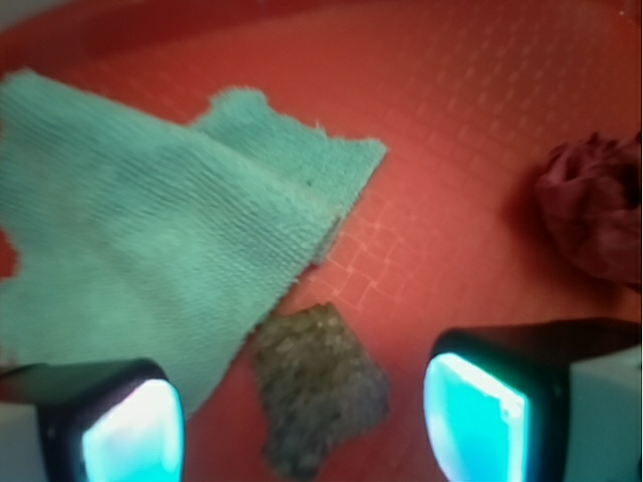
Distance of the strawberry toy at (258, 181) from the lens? There isn't a strawberry toy in this view.
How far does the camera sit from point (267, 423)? It's roughly 126 mm from the lens.
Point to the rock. (320, 387)
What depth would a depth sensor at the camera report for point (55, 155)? I'd estimate 135 mm.
